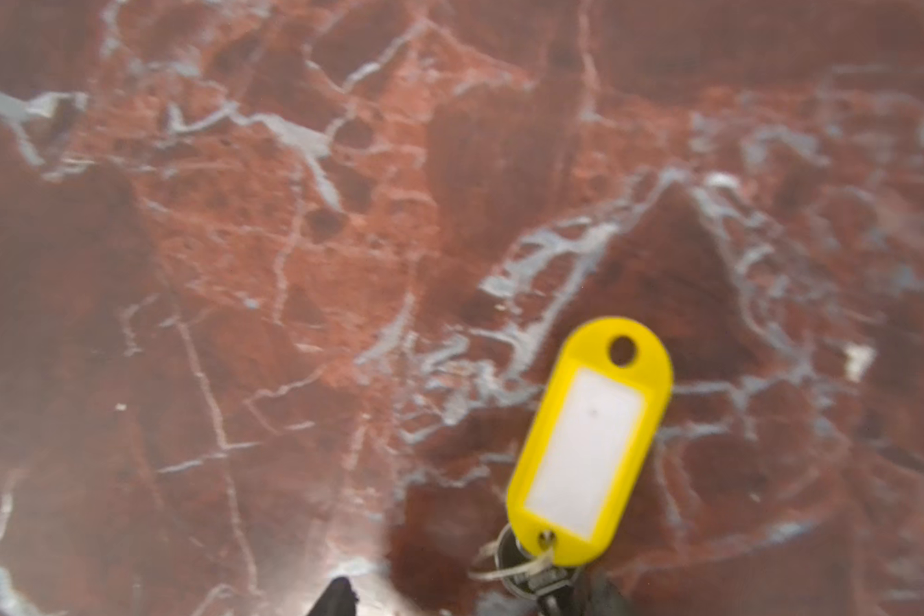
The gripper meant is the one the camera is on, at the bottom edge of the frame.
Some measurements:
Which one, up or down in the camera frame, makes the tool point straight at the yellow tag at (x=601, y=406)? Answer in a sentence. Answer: To be aimed dead at the yellow tag at (x=601, y=406), I should move in my camera view up.
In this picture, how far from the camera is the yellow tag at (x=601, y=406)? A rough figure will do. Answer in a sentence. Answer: The distance from the camera to the yellow tag at (x=601, y=406) comes out to 0.09 meters.
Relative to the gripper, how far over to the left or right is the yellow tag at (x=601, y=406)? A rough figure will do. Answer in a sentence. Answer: I need to move sideways to line up with the yellow tag at (x=601, y=406), and the move is 0.03 meters right.
